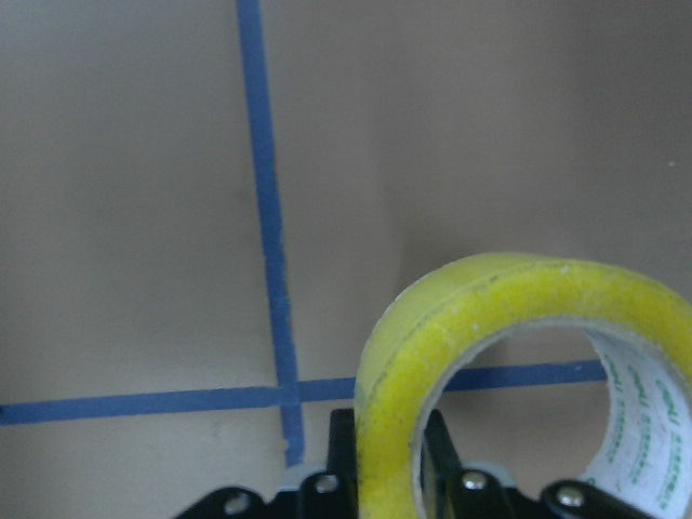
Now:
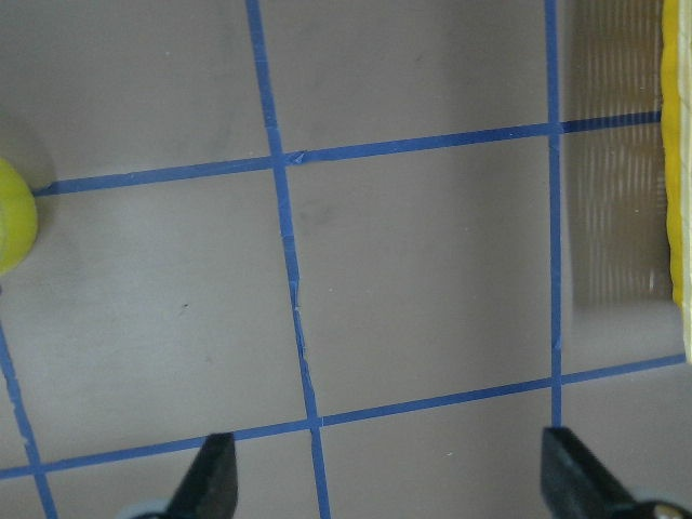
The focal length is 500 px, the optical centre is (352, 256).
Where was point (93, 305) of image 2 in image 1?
out of view
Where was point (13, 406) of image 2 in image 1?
out of view
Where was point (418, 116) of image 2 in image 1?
out of view
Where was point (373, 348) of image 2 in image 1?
out of view
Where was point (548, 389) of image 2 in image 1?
out of view
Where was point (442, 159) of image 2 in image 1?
out of view
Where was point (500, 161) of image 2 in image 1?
out of view
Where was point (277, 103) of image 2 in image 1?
out of view
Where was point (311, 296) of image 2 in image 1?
out of view
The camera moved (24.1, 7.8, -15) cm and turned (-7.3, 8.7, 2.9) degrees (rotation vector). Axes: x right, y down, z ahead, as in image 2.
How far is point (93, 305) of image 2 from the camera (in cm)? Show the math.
Match in image 1: out of view, so can't triangulate
Estimated depth ≈ 41.4 cm
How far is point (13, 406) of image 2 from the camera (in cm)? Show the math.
Match in image 1: out of view, so can't triangulate
Estimated depth ≈ 42.4 cm
